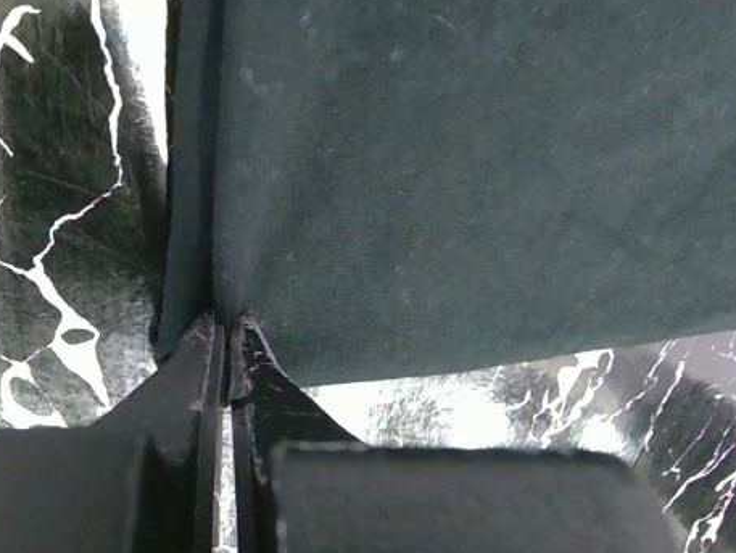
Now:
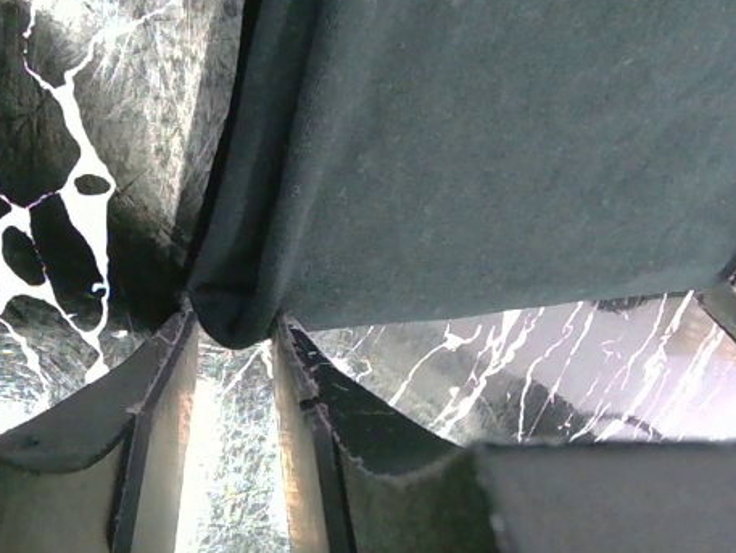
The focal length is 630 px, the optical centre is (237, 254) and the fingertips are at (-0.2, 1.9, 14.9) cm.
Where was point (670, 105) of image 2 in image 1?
[726, 126]
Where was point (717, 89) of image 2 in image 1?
out of view
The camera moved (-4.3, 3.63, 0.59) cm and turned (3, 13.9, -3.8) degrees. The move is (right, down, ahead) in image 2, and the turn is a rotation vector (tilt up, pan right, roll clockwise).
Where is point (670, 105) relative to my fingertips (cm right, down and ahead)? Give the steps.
In image 1: (726, 126)
Lens distortion: small
Without the rotation = (726, 126) rotated by (-3, -13.9, 3.8) degrees = (519, 198)
Shift in x = 519 - 670 = -151 px
Pixels from centre = 519 - 237 = 282 px
Depth = (focal length * move right - pixels from centre * move ahead) / shift = (630 * (-4.3) - 282 * 0.59) / (-151) = (-2709 - 166.38) / (-151) = -2875.38 / (-151) = 19.0 cm
Right of the camera ~ 13.2 cm
Down from the camera ~ -4.6 cm
From the fingertips = (right, down, depth) - fingertips = (13.2, -4.6, 19.0) - (-0.2, 1.9, 14.9) = (13.4, -6.5, 4.1) cm
Would closing now pinch that exact spot? no
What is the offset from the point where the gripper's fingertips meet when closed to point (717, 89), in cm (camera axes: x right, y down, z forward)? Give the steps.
In image 1: out of view, so can't triangulate
Depth by eye ~ 19.7 cm
Right of the camera ~ 15.2 cm
Down from the camera ~ -5.2 cm
From the fingertips = (right, down, depth) - fingertips = (15.2, -5.2, 19.7) - (-0.2, 1.9, 14.9) = (15.4, -7.1, 4.8) cm
Would closing now pinch that exact spot? no
